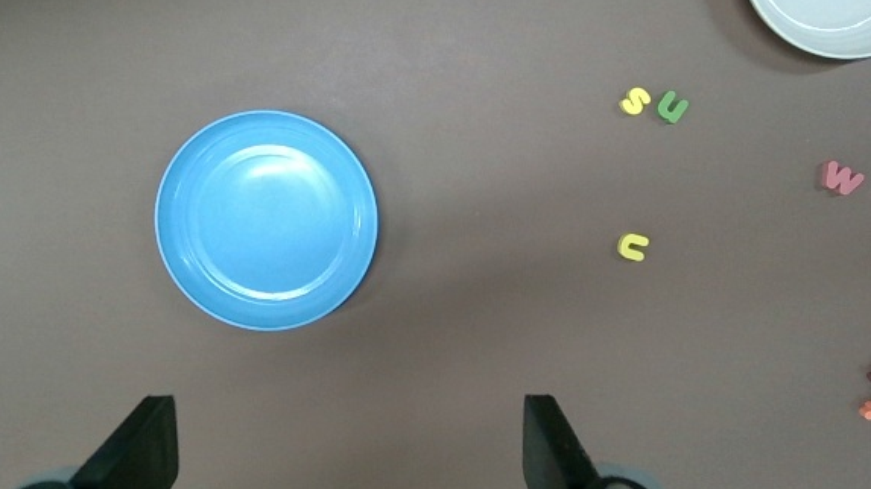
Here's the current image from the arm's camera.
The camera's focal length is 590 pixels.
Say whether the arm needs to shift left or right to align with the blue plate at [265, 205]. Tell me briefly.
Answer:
For the blue plate at [265, 205], it's left.
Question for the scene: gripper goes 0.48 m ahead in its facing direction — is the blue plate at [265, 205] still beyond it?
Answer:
no
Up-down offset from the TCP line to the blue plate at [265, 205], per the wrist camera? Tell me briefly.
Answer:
0.011 m up in the tool frame.
